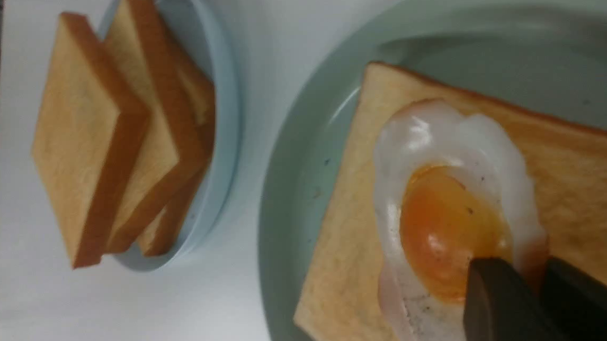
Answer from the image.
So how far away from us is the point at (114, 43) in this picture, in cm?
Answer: 29.9 centimeters.
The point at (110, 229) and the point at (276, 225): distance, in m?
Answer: It's about 0.134 meters.
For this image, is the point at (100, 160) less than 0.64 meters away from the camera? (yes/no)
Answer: yes
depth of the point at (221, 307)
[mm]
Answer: About 287 millimeters.
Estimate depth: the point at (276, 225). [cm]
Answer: That's 22.5 centimeters.
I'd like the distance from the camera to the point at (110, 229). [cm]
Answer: I'd estimate 30.6 centimeters.
